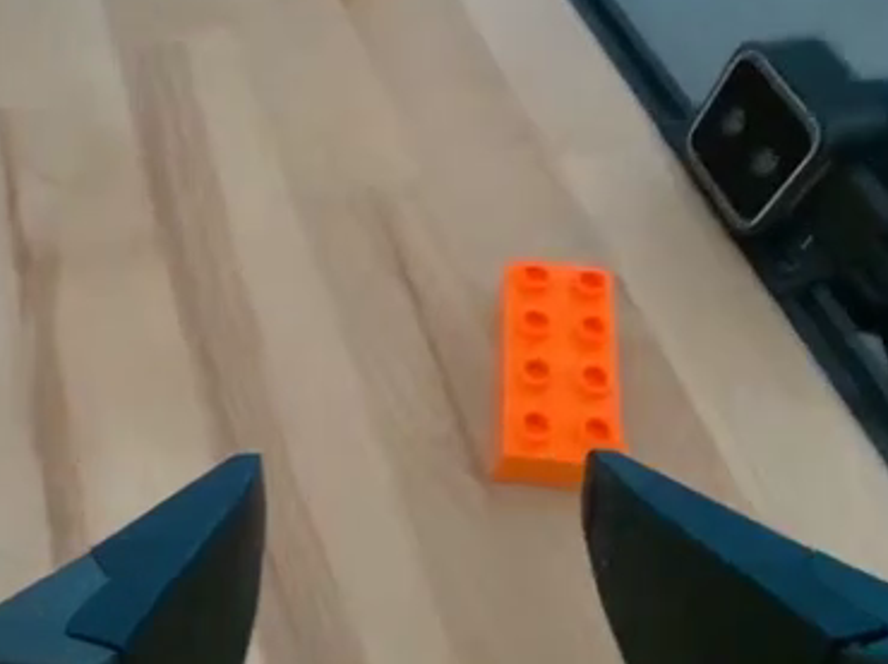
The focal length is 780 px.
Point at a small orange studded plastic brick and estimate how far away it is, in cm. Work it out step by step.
Location: (562, 406)
Opposite edges: (503, 372), (618, 378)
Apparent size = sqrt((618 - 503)^2 + (378 - 372)^2) = 115 px
Real size: about 3.3 cm
Distance from the camera = focal length * real size / apparent size = 780 * 3.3 / 115 = 22.4 cm
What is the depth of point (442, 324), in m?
0.254
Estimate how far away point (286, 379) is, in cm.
24.3
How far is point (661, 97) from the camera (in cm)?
30.9
